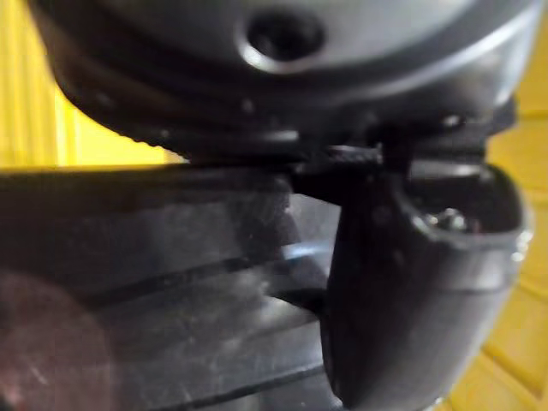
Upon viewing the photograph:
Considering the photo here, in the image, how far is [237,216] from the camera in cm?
9.0

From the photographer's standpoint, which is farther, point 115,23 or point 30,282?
point 30,282

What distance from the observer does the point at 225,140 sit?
0.06 meters

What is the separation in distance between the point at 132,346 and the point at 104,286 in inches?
0.93

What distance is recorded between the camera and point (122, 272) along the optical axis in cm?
8.5

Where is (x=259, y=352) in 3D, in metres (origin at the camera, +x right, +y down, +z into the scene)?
(-0.010, 0.053, 0.100)

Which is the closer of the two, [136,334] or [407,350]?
[407,350]

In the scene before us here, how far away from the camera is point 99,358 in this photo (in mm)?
87

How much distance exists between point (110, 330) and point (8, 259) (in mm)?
37

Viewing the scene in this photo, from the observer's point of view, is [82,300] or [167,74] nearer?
[167,74]

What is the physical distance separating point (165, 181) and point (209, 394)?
0.272 ft

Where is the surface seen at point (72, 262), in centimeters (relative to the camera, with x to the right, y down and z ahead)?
(-6.6, 1.4, 7.8)

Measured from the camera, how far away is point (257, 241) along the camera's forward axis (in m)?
0.09

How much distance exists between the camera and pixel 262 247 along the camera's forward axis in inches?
3.69

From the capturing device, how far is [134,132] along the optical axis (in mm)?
59

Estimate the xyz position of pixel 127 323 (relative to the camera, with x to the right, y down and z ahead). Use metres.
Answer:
(-0.054, 0.036, 0.087)

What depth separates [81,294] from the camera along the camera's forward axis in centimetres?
8.2

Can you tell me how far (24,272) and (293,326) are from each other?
87 millimetres

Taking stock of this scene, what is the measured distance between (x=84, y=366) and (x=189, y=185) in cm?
7.2

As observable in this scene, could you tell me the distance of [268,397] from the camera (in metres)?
0.10
